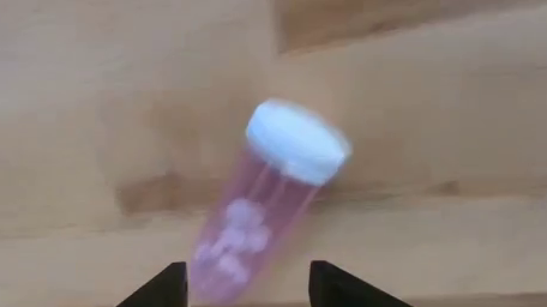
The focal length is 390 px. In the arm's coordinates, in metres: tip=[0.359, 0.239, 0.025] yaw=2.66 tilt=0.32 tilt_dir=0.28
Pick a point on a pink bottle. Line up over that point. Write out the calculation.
Pink bottle: pixel (269, 200)
Going straight down, the gripper lands at: (264, 233)
Error right in the picture ≈ 0.000 m
Error up in the picture ≈ 0.013 m
Picture right, in the arm's axes = (cos(yaw), sin(yaw)) = (cos(2.66), sin(2.66)) = (-0.886, 0.463)
Picture up, in the arm's axes = (-sin(yaw), cos(yaw)) = (-0.463, -0.886)
Move = error right × picture right + error up × picture up = 0.000 × (-0.886, 0.463) + 0.013 × (-0.463, -0.886) = (-0.006, -0.012) m
Goal = tip + move = (0.359, 0.239) + (-0.006, -0.012) = (0.353, 0.227) m
Length of the move = √((-0.006)² + (-0.012)²) = 0.013 m
Lined up before the move (within 0.02 m)? 0.013 < 0.02, so yes
